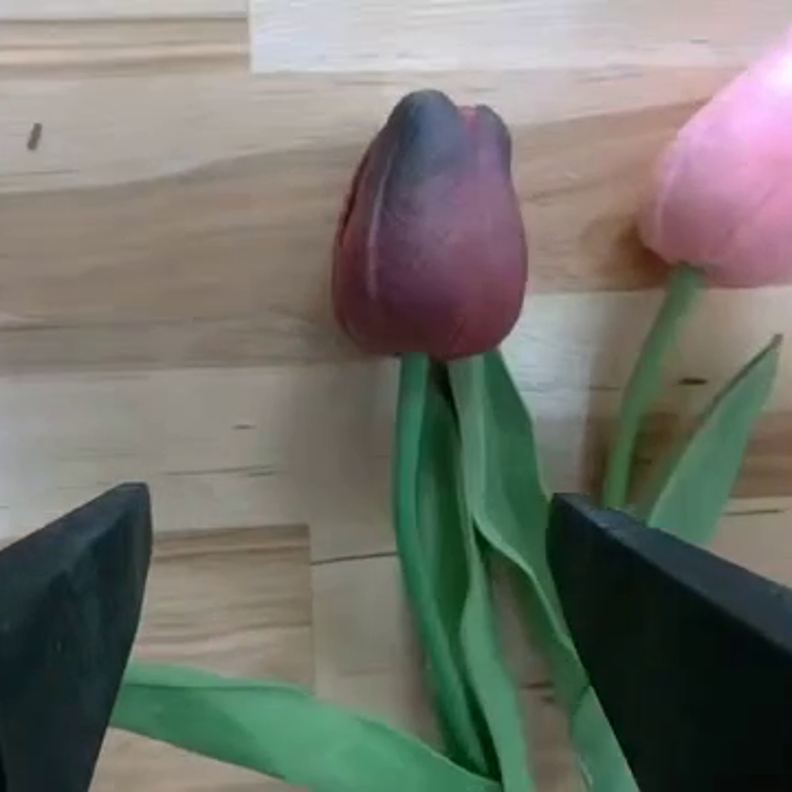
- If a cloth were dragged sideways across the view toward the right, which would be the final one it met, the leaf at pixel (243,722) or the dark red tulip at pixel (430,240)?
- The dark red tulip.
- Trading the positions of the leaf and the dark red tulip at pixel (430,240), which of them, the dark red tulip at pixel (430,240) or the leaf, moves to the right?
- The leaf.
